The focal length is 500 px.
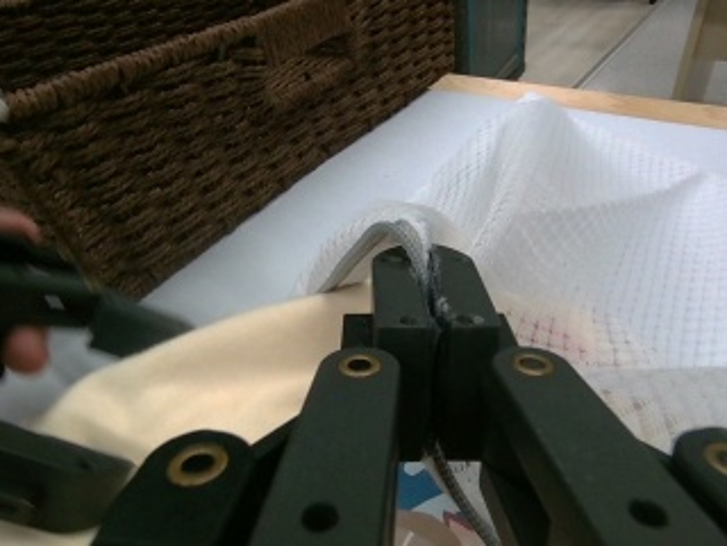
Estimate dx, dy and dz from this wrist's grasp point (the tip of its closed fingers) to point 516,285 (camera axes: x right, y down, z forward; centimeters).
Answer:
(5.9, 0.0, 12.4)

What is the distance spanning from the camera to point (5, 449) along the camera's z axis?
130 mm

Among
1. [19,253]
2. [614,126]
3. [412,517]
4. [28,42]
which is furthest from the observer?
[28,42]

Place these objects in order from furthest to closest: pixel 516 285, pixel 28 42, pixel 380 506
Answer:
pixel 28 42 → pixel 516 285 → pixel 380 506

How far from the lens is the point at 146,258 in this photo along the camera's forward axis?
281 millimetres

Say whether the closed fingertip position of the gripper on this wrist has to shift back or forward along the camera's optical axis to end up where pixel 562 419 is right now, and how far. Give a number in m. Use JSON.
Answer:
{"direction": "back", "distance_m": 0.053}

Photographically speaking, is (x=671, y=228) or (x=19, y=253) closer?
(x=19, y=253)

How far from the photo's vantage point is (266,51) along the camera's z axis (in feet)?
0.954

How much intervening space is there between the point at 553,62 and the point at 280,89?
6.480ft

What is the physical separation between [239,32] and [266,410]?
0.208 metres

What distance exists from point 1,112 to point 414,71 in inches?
12.82

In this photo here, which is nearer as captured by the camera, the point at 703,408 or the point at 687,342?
the point at 703,408

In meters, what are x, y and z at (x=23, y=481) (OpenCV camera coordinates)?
(-0.087, 0.054, 0.131)

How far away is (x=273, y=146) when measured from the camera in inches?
13.05

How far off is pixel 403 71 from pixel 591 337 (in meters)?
0.282

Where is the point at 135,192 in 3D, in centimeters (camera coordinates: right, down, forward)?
(-12.0, -4.2, 26.6)

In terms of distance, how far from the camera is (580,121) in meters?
0.359

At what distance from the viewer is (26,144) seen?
0.709 ft

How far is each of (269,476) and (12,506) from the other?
0.346ft

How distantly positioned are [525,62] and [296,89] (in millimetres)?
1972

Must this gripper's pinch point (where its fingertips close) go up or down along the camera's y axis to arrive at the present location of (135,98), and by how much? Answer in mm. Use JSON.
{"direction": "up", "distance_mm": 91}

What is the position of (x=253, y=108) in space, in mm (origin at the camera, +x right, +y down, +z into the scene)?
(-66, -100, 303)

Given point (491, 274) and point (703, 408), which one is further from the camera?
point (491, 274)

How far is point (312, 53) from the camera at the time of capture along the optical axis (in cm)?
34.4

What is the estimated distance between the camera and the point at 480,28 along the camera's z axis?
1527mm

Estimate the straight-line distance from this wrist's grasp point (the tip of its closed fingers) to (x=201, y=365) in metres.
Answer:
0.098

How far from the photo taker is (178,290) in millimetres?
289
